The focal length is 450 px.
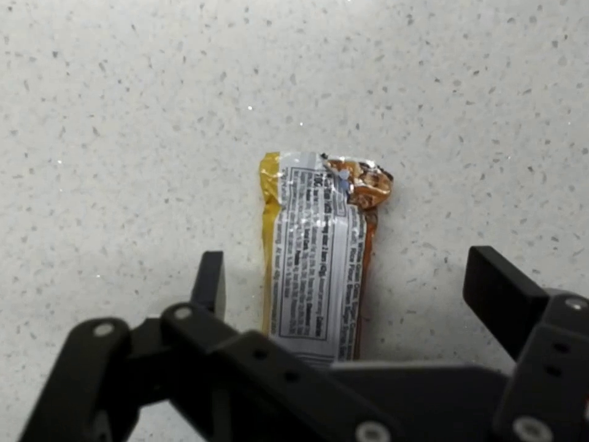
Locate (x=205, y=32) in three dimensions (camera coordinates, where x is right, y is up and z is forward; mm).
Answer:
(-37, 79, 186)

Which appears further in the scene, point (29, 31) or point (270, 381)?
point (29, 31)

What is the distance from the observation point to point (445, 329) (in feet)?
0.675

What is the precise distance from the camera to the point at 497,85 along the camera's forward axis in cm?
18.8

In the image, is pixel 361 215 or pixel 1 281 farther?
pixel 1 281

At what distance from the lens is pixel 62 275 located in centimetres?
20.3

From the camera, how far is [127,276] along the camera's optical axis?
0.203 metres

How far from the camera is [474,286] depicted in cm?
16.0

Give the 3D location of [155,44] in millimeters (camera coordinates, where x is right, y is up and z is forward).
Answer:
(-59, 75, 186)

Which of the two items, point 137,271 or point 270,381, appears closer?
point 270,381

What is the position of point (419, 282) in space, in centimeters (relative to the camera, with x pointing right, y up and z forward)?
(5.5, -2.7, 20.2)

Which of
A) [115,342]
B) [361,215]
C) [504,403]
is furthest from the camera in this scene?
[361,215]

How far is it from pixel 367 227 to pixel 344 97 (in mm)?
56

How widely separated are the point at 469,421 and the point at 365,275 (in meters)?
0.106

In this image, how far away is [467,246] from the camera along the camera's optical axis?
0.654 ft

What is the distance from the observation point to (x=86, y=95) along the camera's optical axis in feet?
0.623

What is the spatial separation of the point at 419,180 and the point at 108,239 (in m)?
0.141

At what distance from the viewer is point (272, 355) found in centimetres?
8.9

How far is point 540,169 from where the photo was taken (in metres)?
0.194

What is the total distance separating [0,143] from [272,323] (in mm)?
147

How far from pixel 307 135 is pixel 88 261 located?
11.6cm

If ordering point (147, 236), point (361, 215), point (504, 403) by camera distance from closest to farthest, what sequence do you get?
point (504, 403) → point (361, 215) → point (147, 236)

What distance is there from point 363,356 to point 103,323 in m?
0.134
